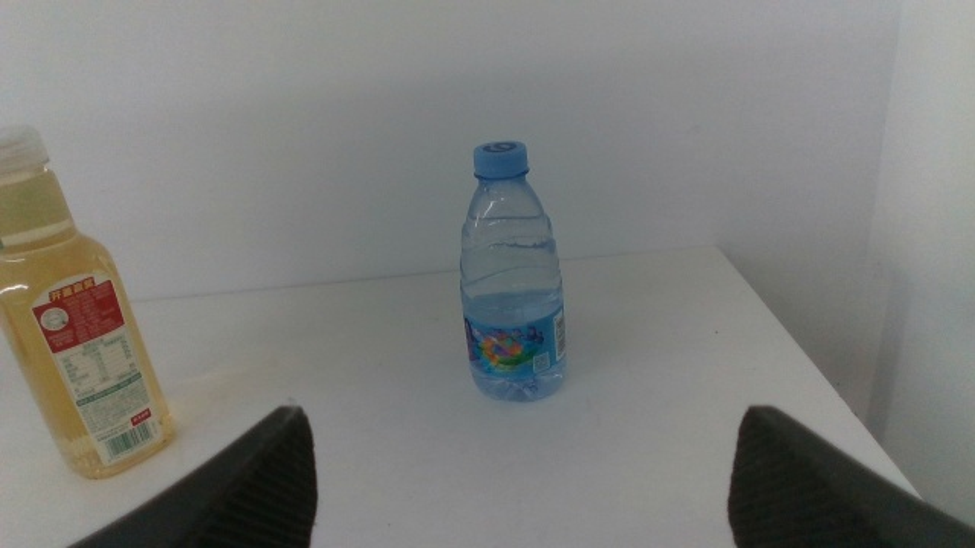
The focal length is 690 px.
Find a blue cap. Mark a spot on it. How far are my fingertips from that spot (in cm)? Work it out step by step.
Where the fingertips would meet: at (525, 456), depth ≈ 11.9 cm
Blue cap: at (500, 162), depth ≈ 39.2 cm
Ahead = object depth − fingertip depth = 39.2 − 11.9 = 27.3 cm
Right of the fingertips ≈ 0.1 cm
Down from the fingertips ≈ -9.5 cm
Total distance = √(ahead² + right² + down²) = √(27.3² + 0.1² + (-9.5)²) = 28.9 cm
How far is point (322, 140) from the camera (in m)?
0.612
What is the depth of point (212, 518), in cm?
8.1
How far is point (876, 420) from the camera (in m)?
0.668
